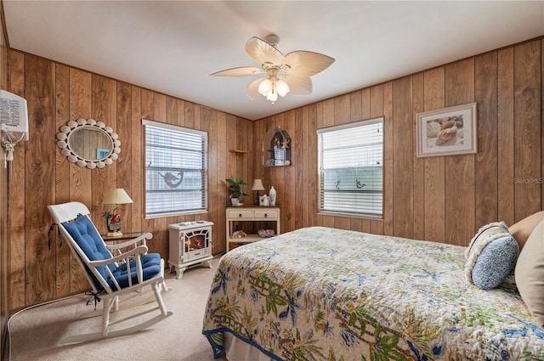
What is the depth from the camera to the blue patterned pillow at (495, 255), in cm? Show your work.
Edge pixels: (492, 222), (492, 289)
True size across the view ~ 32.9 cm
Size in pixels = 289 - 222 = 67 px
Focal length ~ 240 px
Distance from the camera = focal length * true size / size in pixels = 240 * 32.9 / 67 = 117.9 cm
